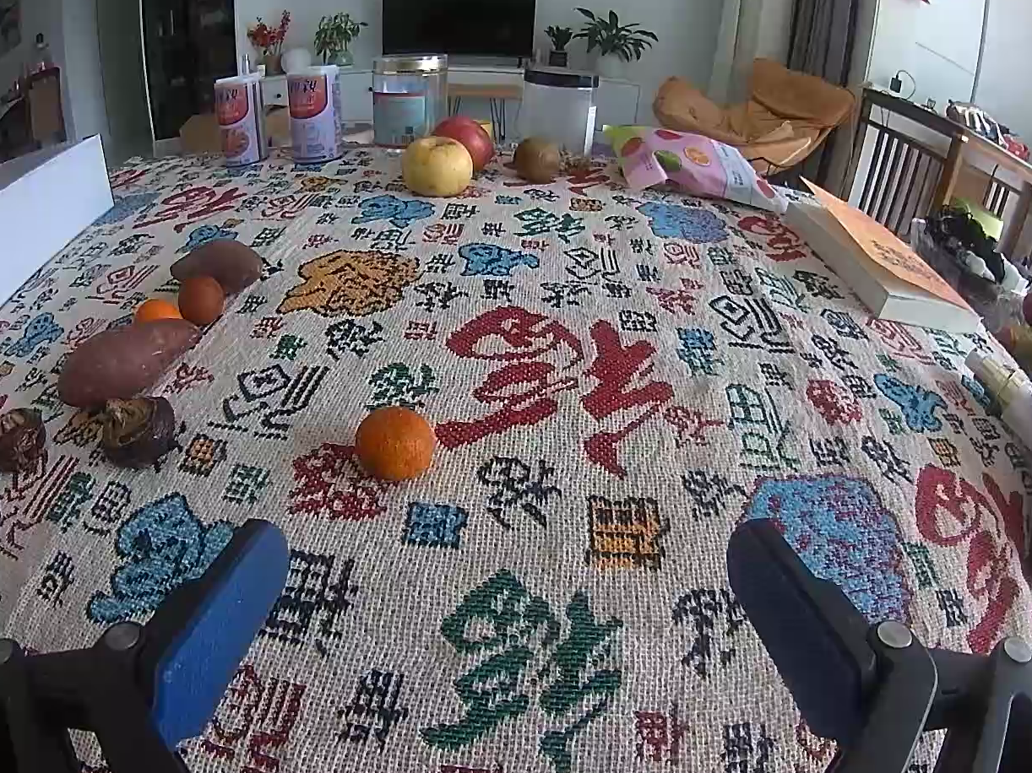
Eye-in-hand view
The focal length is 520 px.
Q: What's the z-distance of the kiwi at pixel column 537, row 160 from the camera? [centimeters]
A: 50.3 cm
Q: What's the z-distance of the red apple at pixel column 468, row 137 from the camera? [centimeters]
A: 49.0 cm
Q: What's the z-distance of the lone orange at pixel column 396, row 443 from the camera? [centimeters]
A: 19.8 cm
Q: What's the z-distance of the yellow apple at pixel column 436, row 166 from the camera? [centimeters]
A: 44.7 cm
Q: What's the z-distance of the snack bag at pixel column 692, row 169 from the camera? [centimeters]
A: 49.5 cm
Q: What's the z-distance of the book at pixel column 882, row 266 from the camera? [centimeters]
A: 34.1 cm
